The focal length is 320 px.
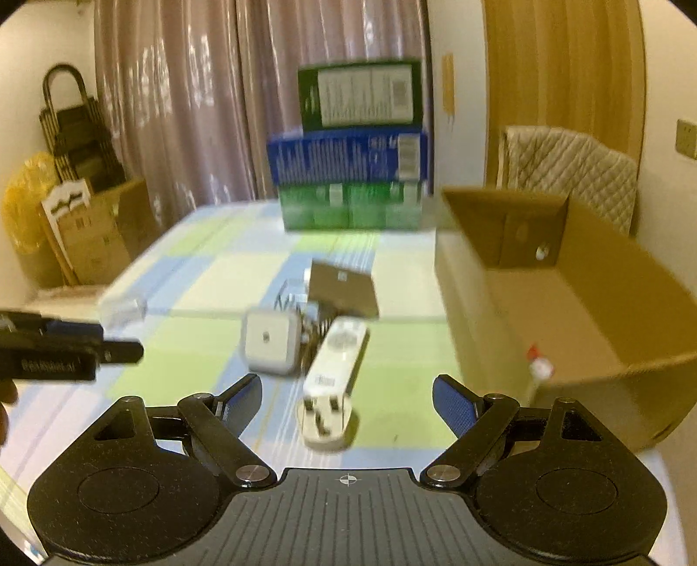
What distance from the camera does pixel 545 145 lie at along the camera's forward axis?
1.906ft

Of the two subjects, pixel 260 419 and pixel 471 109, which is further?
pixel 471 109

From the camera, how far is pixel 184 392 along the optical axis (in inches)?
12.39

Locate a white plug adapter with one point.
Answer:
(327, 420)

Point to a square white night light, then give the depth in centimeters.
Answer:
(270,342), 32.4 centimeters

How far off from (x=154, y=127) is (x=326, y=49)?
102.9 cm

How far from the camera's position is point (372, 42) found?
1.100m

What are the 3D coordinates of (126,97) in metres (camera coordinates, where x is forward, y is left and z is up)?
(1.291, 1.287, 1.185)

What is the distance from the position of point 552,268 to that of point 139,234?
139.7 cm

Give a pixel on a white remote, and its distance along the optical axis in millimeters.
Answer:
(338, 357), 329 millimeters

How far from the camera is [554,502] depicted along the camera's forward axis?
0.138 feet

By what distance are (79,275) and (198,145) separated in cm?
90.5

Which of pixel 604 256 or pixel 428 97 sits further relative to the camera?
pixel 428 97

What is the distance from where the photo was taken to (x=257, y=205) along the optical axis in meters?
0.794

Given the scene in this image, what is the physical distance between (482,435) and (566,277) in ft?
1.528

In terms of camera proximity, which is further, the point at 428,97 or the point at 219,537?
the point at 428,97

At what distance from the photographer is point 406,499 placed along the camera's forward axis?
5.0 cm

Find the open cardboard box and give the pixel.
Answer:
(610,314)

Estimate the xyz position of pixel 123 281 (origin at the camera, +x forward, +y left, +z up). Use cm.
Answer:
(53.8, 44.6, 3.9)

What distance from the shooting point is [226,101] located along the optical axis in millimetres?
1331

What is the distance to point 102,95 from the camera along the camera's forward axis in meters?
1.282

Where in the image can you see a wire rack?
[326,326]
